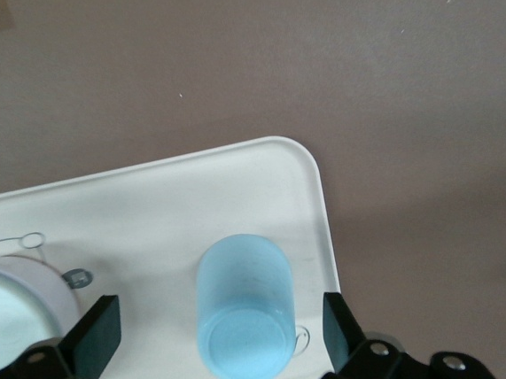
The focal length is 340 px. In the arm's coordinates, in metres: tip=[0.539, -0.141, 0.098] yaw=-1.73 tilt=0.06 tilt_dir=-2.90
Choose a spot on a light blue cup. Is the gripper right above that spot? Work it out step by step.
Light blue cup: pixel (245, 281)
Where the gripper would land: (228, 232)
Offset right in the picture ~ 0.011 m
Offset up in the picture ~ -0.006 m
Picture right, in the arm's axes = (cos(yaw), sin(yaw)) = (cos(-1.73), sin(-1.73)) = (-0.159, -0.987)
Picture up, in the arm's axes = (-sin(yaw), cos(yaw)) = (0.987, -0.159)
Move = offset right * picture right + offset up * picture up = 0.011 * (-0.159, -0.987) + (-0.006) * (0.987, -0.159) = (-0.008, -0.010) m
Goal = tip + move = (0.539, -0.141) + (-0.008, -0.010) = (0.531, -0.151) m
Distance to move = sqrt((-0.008)**2 + (-0.010)**2) = 0.013 m
Lined up (within 0.02 m)? 0.013 < 0.02, so yes
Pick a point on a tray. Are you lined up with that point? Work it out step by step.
Tray: pixel (136, 226)
Where the gripper would land: (228, 232)
Offset right in the picture ~ -0.069 m
Offset up in the picture ~ 0.007 m
Picture right, in the arm's axes = (cos(yaw), sin(yaw)) = (cos(-1.73), sin(-1.73)) = (-0.159, -0.987)
Picture up, in the arm's axes = (-sin(yaw), cos(yaw)) = (0.987, -0.159)
Move = offset right * picture right + offset up * picture up = -0.069 * (-0.159, -0.987) + 0.007 * (0.987, -0.159) = (0.018, 0.067) m
Goal = tip + move = (0.539, -0.141) + (0.018, 0.067) = (0.557, -0.074) m
Distance to move = sqrt(0.018**2 + 0.067**2) = 0.069 m
Lined up (within 0.02 m)? 0.069 >= 0.02, so no
